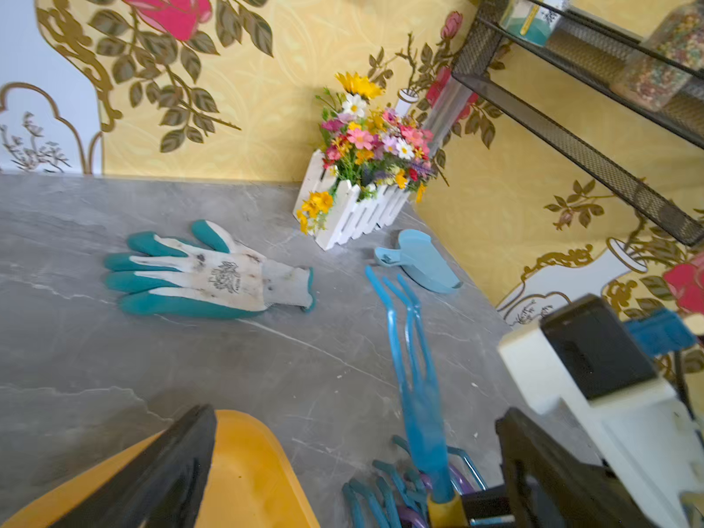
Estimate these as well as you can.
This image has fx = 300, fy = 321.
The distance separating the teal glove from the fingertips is 0.294 meters.
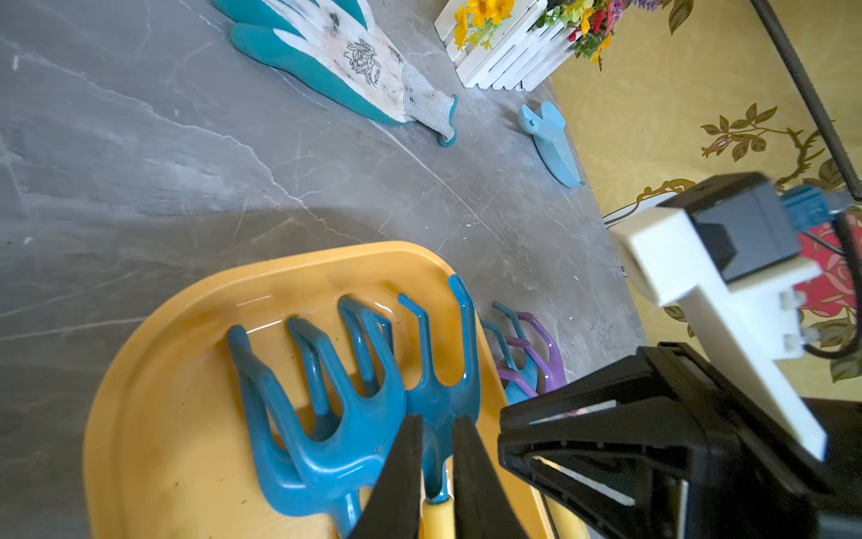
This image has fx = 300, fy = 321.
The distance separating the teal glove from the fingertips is 0.282 meters.
